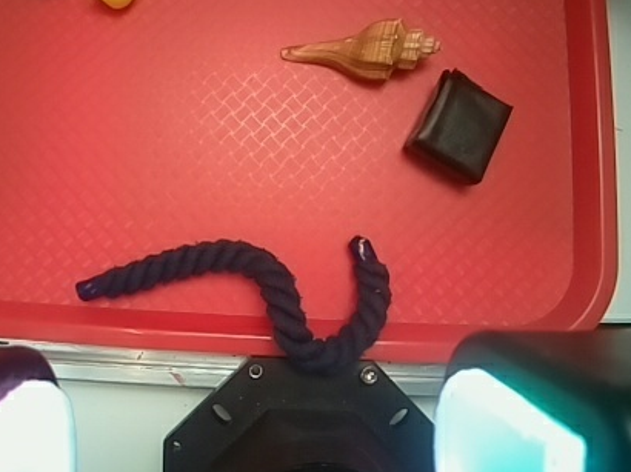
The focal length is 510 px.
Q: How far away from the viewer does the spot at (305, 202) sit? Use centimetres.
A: 29.3 centimetres
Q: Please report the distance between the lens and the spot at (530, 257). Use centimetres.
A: 30.7 centimetres
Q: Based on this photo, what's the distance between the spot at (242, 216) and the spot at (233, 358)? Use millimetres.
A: 80 millimetres
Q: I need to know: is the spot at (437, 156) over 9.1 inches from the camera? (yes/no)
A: yes
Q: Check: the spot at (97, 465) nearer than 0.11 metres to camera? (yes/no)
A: no
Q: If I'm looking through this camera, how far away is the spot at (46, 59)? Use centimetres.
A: 27.7 centimetres
